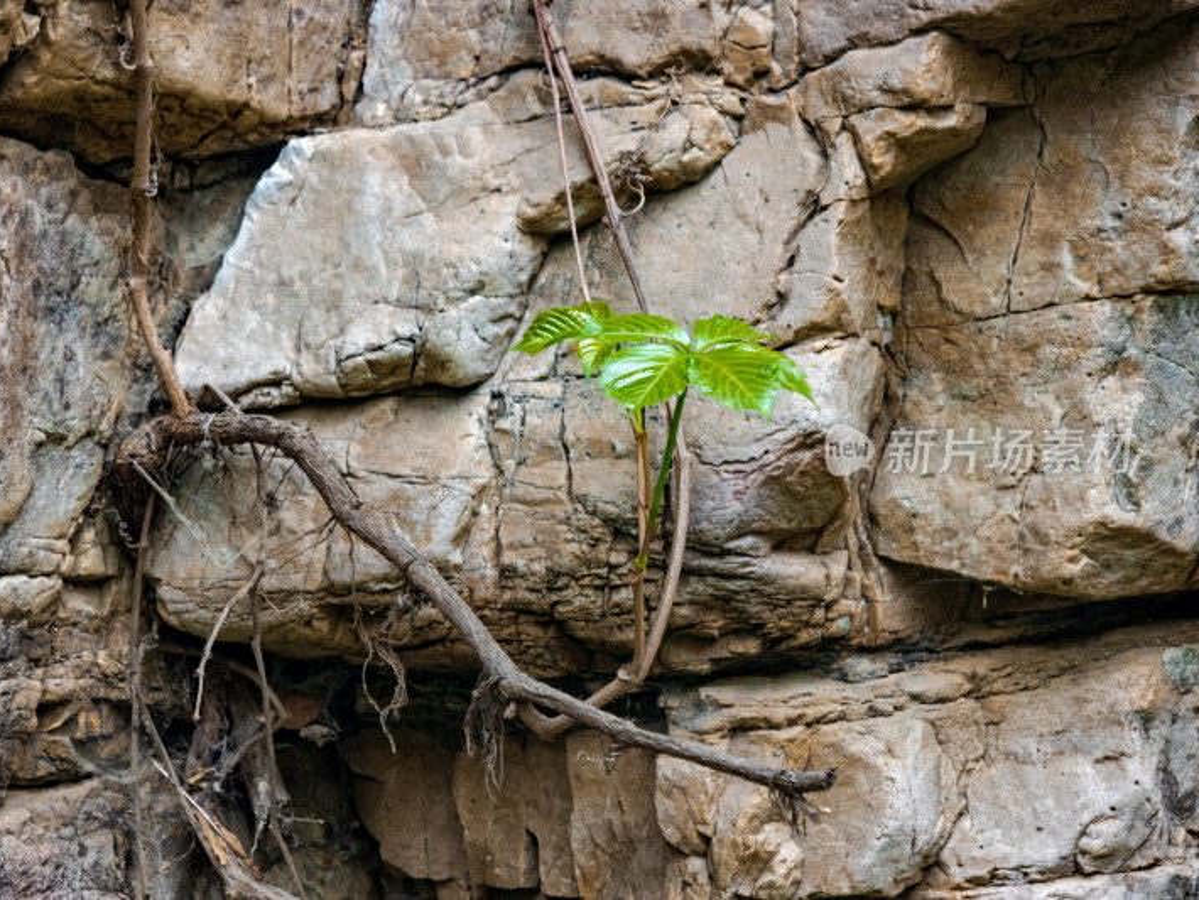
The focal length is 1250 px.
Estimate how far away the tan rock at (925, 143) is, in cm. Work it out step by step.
Edge pixels: (858, 154), (986, 114)
Real span ≈ 32.5 cm
Apparent span = √((986 - 858)² + (154 - 114)²) = 134 px
Depth = focal length · real span / apparent span = 1250 · 32.5 / 134 = 303.2 cm
